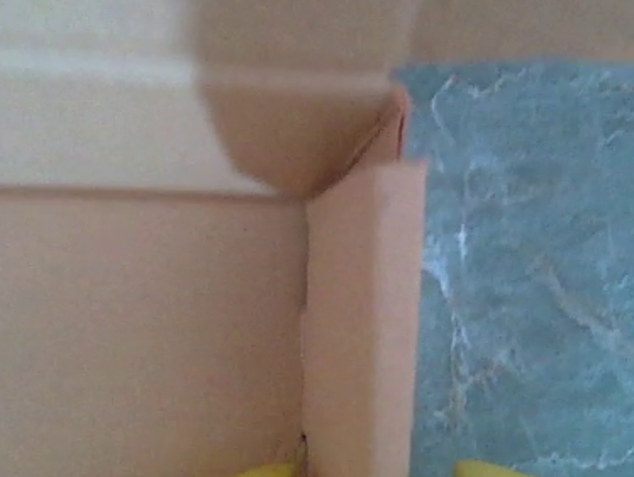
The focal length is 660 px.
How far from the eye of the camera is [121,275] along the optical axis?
9.7 centimetres

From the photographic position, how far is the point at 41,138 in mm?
94

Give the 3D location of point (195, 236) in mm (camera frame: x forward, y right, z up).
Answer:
(100, -18, 0)

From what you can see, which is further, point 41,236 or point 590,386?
point 590,386

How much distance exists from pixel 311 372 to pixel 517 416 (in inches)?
1.62

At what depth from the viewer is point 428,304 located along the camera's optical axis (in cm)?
10.9

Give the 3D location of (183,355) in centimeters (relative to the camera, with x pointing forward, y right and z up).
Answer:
(9.9, -1.9, -1.7)

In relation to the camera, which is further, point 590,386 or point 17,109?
point 590,386

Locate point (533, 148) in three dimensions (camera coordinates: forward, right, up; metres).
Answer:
(0.115, 0.038, 0.016)

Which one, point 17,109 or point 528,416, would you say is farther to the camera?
point 528,416

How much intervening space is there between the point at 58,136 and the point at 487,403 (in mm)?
79

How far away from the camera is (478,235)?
0.366 feet

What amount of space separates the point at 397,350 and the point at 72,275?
5.4 cm

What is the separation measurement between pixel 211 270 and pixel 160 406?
0.068ft

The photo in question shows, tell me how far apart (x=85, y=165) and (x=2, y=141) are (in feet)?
0.035

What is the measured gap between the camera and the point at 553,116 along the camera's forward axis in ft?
0.380

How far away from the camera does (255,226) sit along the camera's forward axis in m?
0.102

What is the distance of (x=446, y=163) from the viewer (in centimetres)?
11.0

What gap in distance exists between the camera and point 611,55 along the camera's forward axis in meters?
0.119

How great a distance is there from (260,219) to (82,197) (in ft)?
0.083

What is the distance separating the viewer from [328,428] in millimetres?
82
